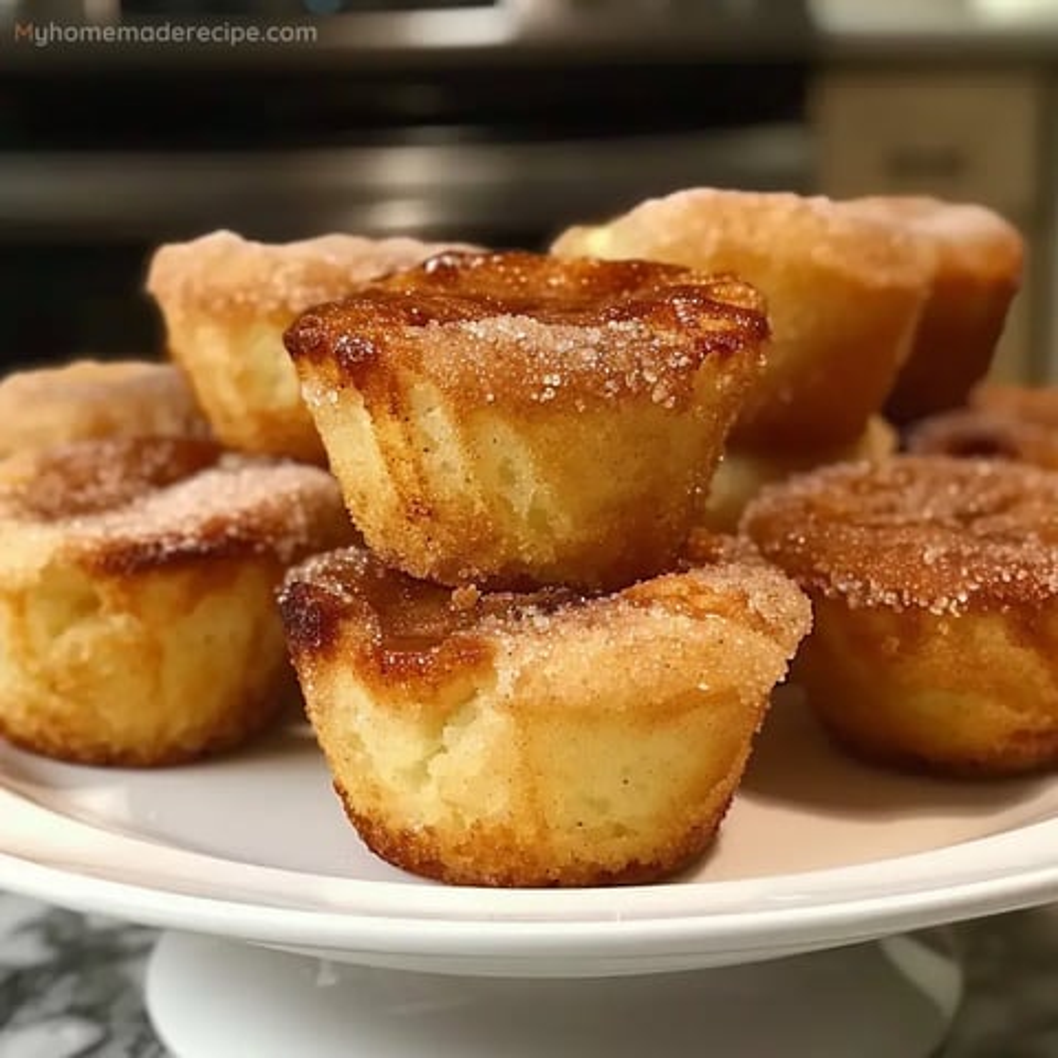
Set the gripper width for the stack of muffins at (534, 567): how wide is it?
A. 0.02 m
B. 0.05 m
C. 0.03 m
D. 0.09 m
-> B. 0.05 m
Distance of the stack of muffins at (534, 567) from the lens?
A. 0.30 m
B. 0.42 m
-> A. 0.30 m
